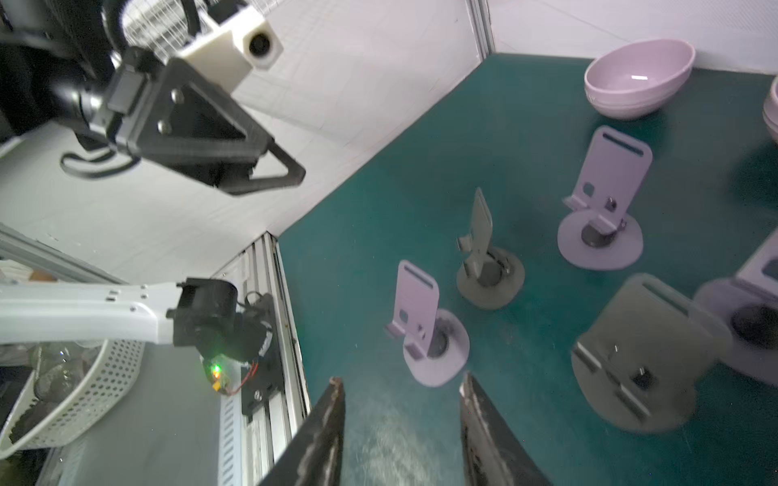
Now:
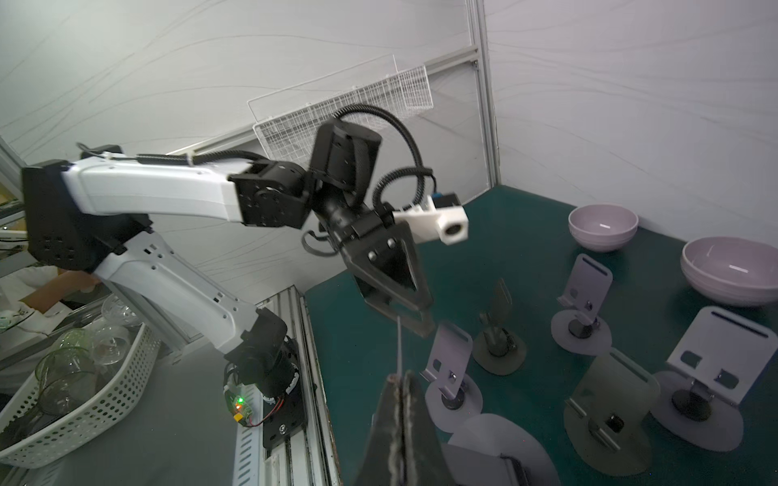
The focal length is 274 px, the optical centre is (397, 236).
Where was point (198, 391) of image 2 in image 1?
[186, 359]
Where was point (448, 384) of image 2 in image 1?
[418, 339]
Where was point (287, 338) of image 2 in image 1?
[257, 295]
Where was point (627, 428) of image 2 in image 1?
[663, 385]
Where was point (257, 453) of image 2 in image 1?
[239, 420]
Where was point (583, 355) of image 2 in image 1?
[602, 271]
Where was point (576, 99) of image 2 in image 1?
out of view
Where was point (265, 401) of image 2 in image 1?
[241, 366]
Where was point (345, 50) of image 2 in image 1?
out of view
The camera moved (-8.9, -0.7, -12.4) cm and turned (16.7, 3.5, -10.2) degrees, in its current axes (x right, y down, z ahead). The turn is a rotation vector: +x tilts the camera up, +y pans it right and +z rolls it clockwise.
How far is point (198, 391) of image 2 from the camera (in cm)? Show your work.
Match in image 1: (186, 359)
Lens distortion: small, but non-square pixels can throw off triangulation
Depth by eye ≈ 56.7 cm
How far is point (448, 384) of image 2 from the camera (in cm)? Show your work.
Match in image 1: (418, 339)
Lens distortion: small, but non-square pixels can throw off triangulation
Depth by eye ≈ 36.7 cm
